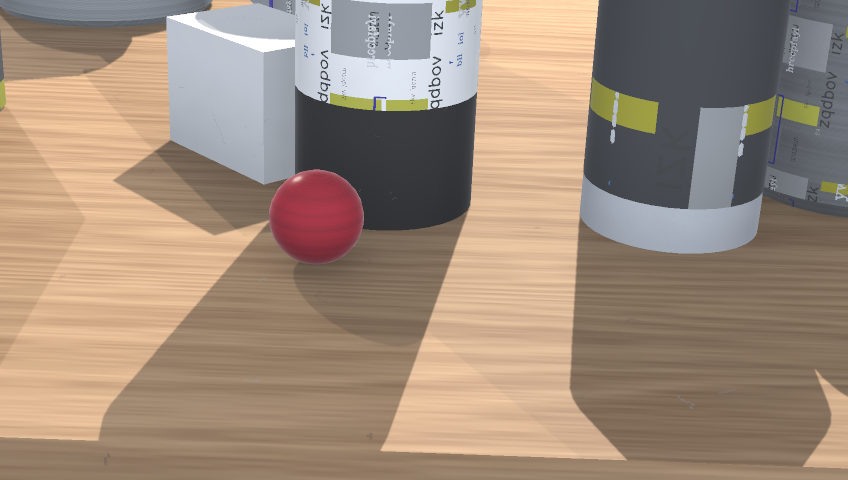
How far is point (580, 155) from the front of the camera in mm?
511

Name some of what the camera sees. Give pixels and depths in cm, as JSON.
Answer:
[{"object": "ball", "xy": [316, 217], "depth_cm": 39.0}]

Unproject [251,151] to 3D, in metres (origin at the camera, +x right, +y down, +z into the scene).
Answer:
(-0.060, -0.031, 0.469)

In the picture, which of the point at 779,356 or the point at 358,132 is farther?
the point at 358,132

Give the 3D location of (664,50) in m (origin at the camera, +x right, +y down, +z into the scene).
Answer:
(0.072, -0.057, 0.404)

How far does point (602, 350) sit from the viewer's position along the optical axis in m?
0.363

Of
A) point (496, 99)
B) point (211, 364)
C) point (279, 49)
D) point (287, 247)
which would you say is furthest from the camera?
point (496, 99)

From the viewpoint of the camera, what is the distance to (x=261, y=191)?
0.462 metres

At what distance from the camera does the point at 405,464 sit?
1.018 feet

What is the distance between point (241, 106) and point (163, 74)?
0.133 m

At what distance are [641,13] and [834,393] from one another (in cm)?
12.8

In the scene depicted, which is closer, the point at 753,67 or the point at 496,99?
the point at 753,67

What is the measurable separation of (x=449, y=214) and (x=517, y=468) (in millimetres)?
146

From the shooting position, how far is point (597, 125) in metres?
0.431

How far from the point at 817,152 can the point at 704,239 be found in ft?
0.191

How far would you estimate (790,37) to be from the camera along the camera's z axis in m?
0.447

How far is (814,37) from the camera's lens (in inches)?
17.35

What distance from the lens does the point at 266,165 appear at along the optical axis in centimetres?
46.6
